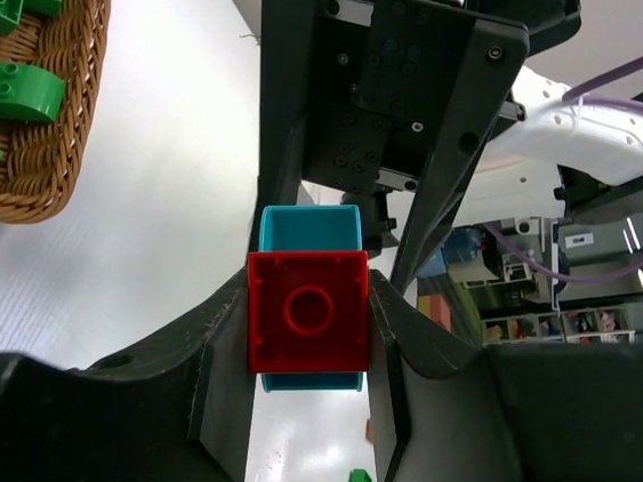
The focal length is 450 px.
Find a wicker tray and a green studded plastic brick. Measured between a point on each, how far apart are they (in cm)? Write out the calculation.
Wicker tray: at (32, 183), depth ≈ 28.5 cm
Green studded plastic brick: at (3, 89), depth ≈ 28.4 cm
Gap across the image ≈ 6.3 cm
Depth gap = 28.5 - 28.4 = 0.1 cm
Distance = √(gap across the image² + depth gap²) = √(6.3² + 0.1²) = 6.3 cm
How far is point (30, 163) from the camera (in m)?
0.298
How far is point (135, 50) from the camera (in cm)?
44.8
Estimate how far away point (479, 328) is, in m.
6.088
